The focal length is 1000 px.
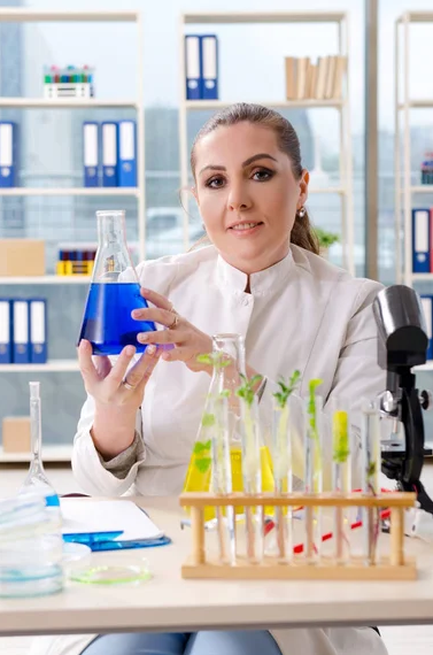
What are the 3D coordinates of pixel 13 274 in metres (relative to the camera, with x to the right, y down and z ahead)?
(-0.97, -0.25, 4.73)

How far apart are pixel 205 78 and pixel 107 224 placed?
11.6ft

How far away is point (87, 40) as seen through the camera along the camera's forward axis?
5.19 m

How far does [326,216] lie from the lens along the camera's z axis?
206 inches

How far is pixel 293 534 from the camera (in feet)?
3.76

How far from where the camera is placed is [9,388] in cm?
523

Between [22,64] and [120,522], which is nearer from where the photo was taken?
[120,522]

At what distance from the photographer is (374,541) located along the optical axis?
1034 mm

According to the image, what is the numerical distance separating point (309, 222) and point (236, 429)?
36.9 inches

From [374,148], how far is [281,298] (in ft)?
11.9

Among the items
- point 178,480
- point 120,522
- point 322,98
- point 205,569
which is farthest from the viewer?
point 322,98

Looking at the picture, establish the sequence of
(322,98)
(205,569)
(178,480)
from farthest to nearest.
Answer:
(322,98) → (178,480) → (205,569)

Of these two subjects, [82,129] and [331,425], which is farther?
[82,129]

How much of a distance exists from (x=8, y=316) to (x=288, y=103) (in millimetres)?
1656

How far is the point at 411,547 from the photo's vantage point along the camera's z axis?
1.16 metres

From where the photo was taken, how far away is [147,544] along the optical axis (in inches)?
46.3

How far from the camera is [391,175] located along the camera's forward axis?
208 inches

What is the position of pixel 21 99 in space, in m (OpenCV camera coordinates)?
(-0.93, -1.09, 4.74)

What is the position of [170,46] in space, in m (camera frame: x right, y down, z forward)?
(-0.24, -1.48, 5.25)

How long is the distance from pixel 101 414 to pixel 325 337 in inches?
17.8

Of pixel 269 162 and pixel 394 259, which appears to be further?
pixel 394 259

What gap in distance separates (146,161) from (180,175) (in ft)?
0.70

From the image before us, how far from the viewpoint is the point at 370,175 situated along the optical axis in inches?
207
